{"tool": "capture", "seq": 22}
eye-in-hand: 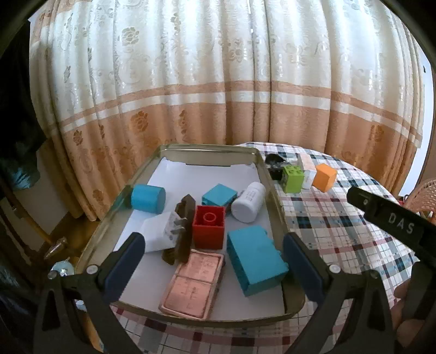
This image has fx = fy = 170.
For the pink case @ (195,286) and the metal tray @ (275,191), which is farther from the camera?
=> The metal tray
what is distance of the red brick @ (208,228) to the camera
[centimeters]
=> 15.6 centimeters
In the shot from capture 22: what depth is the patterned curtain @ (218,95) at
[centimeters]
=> 42.8 centimeters
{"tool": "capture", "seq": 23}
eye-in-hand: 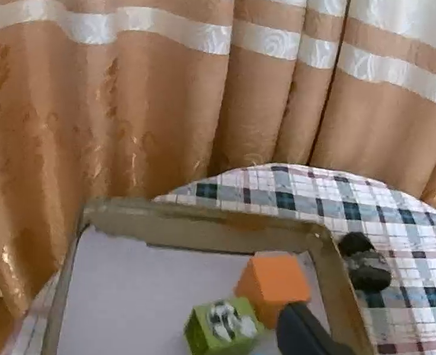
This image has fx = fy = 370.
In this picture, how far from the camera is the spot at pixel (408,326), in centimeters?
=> 28.1 centimeters
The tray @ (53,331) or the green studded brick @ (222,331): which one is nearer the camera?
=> The tray
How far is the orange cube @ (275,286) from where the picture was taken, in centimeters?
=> 23.1 centimeters
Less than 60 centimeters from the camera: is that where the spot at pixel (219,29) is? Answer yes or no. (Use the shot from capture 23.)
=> Yes
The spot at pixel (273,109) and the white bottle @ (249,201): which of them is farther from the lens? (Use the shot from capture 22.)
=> The spot at pixel (273,109)
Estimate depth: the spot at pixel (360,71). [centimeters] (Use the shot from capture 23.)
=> 39.8 centimeters
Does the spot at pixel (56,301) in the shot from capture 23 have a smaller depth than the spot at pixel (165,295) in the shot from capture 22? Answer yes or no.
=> No
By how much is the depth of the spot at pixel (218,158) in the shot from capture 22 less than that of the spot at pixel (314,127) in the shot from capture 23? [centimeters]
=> 12.2 centimeters
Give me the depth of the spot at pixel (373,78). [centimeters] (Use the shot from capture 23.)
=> 40.5 centimeters
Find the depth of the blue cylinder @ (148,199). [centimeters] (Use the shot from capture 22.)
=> 20.3 centimeters
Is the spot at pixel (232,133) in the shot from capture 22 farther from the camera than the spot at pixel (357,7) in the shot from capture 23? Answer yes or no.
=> Yes
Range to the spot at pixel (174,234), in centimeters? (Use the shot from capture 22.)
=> 15.6 centimeters
